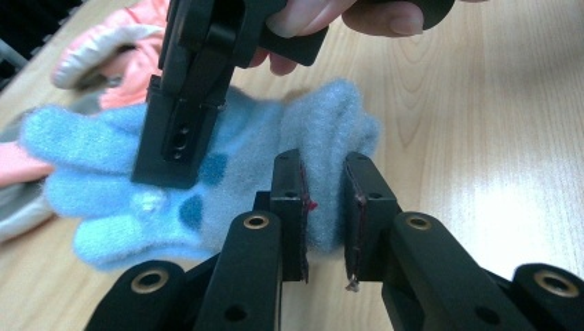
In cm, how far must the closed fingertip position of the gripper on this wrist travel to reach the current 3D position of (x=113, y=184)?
8.1

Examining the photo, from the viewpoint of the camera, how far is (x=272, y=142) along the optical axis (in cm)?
11.8

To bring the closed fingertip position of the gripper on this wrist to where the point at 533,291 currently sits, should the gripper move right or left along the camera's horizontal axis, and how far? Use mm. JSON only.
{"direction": "right", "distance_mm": 33}

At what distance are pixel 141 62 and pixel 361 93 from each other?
16.7cm

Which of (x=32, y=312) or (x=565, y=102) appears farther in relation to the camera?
(x=32, y=312)

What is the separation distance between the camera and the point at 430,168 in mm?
179

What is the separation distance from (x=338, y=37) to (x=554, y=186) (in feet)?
0.620

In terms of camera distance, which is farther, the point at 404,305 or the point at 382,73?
the point at 382,73

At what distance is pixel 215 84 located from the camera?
0.095m

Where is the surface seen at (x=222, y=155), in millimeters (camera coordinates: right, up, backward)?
(-28, 4, -120)

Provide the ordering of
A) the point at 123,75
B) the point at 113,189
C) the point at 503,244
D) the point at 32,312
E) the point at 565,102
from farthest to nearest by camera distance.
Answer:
the point at 123,75, the point at 32,312, the point at 565,102, the point at 503,244, the point at 113,189

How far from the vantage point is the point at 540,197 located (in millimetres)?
156

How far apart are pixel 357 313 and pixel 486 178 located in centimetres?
10.4

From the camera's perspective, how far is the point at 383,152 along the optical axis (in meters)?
0.193

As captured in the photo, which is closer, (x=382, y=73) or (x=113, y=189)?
(x=113, y=189)

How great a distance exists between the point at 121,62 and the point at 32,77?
177mm

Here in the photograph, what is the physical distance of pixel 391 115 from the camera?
20.6 cm

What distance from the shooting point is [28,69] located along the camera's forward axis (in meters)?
0.384

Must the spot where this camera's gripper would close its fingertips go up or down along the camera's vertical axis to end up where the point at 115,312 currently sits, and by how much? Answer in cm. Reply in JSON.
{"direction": "down", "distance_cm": 1.7}

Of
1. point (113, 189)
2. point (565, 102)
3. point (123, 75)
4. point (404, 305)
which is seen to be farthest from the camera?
point (123, 75)

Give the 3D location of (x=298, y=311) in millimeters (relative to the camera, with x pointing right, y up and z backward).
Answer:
(3, -77, -158)

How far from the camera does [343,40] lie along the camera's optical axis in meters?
0.257

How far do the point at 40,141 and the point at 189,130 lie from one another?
5.8 centimetres

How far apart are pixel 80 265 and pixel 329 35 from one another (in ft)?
0.876

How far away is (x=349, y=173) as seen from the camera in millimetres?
91

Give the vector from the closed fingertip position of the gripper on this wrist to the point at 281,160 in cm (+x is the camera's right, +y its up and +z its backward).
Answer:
(-1.3, 0.9, 1.7)

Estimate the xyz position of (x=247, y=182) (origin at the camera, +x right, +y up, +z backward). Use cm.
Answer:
(-1.7, -0.6, -11.1)
